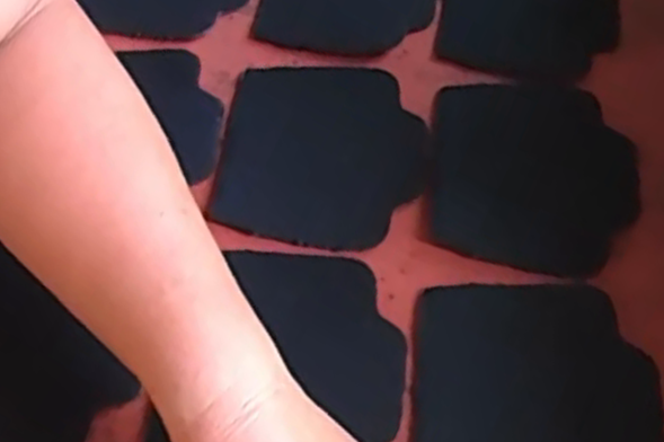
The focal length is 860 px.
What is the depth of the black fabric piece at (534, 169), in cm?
50.2
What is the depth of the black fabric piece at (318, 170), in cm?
51.1
